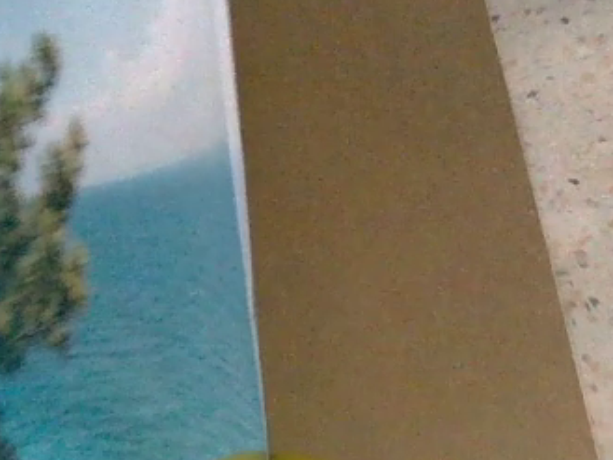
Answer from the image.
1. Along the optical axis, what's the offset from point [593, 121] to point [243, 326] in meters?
Approx. 0.037 m
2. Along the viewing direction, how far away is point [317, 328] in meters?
Approx. 0.197 m
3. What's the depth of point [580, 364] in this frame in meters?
Approx. 0.173 m
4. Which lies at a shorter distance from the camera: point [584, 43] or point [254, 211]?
Point [584, 43]
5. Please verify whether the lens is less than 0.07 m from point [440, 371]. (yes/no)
No
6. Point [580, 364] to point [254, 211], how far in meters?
Approx. 0.091 m
